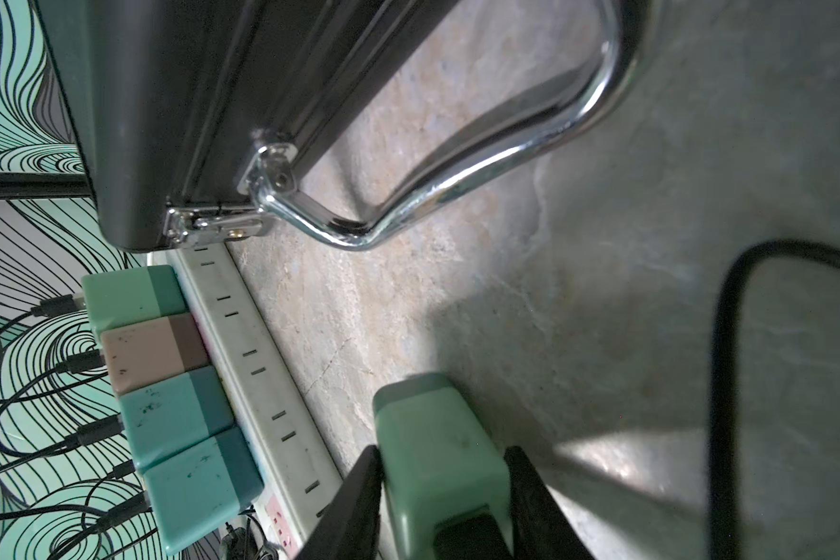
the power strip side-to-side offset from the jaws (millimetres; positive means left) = +76
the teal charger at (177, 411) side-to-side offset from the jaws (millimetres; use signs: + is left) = +152
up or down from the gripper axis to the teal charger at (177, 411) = down
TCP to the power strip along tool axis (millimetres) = 49
